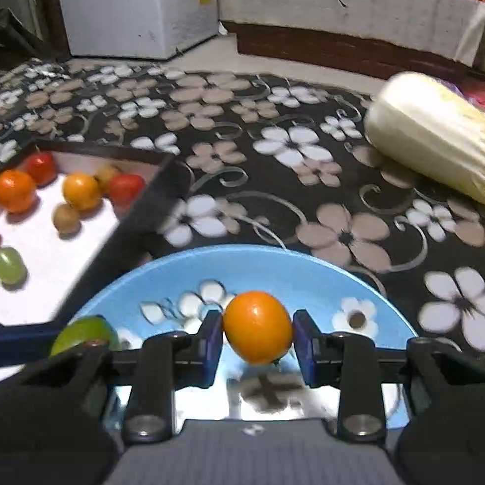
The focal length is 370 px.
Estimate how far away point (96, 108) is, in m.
0.448
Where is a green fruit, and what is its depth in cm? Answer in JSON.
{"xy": [7, 265], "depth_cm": 22.9}
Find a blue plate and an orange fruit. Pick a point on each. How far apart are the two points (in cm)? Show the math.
Blue plate: pixel (168, 294), depth ≈ 21.7 cm
Orange fruit: pixel (256, 323), depth ≈ 13.3 cm
Offset across the image ≈ 5.3 cm
Depth offset = 21.7 - 13.3 = 8.4 cm
Distance = sqrt(offset across the image^2 + depth offset^2) = sqrt(5.3^2 + 8.4^2) = 9.9 cm
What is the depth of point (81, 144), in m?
0.309
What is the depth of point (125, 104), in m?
0.450
